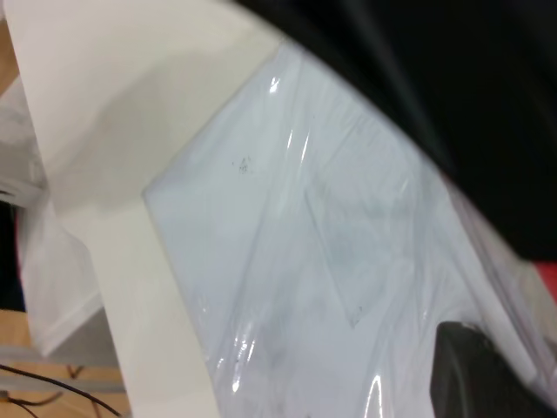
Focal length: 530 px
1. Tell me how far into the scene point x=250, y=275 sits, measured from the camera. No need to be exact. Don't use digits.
thirty-two centimetres
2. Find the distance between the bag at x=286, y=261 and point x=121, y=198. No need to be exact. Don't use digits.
seventeen centimetres
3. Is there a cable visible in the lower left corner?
Yes, a thin dark cable is visible there.
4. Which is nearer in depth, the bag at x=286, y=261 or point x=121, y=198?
the bag at x=286, y=261
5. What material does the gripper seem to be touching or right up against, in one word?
Plastic
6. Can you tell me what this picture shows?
A close-up of a clear, shiny plastic bag or wrapper lying on a pale surface, with dark gripper parts at the edge of the view.
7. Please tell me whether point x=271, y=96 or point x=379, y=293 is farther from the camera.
point x=271, y=96
